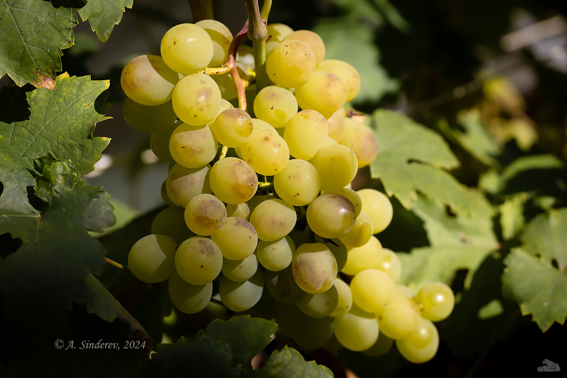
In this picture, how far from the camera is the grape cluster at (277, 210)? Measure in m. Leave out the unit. 0.184
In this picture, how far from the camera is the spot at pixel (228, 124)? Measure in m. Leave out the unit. 0.178
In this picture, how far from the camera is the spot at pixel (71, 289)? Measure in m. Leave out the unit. 0.163
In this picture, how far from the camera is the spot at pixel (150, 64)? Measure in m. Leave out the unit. 0.184
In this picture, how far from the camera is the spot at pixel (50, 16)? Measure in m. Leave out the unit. 0.189
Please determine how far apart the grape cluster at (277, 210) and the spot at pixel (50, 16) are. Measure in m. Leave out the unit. 0.112
